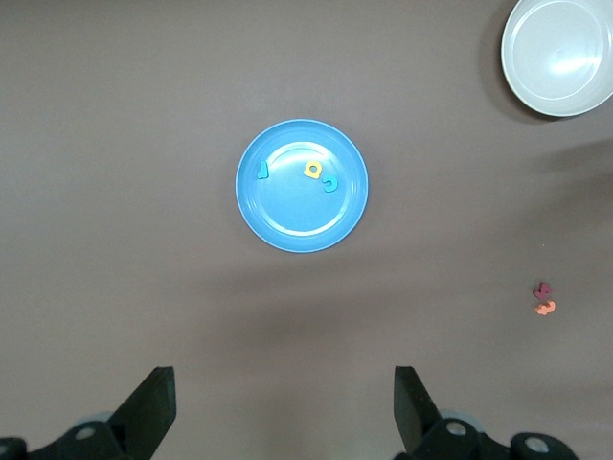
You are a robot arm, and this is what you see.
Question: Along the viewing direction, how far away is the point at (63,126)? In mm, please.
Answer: The distance from the camera to the point at (63,126) is 554 mm.

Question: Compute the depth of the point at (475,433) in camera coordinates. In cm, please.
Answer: From the lens, the point at (475,433) is about 10.3 cm away.

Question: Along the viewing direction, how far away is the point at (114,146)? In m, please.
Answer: The range from the camera to the point at (114,146) is 0.561 m.

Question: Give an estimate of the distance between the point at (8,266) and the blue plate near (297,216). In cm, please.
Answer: From the point at (8,266) to the blue plate near (297,216) it is 46.6 cm.

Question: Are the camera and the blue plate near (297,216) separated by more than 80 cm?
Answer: nope

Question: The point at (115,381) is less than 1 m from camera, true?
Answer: yep

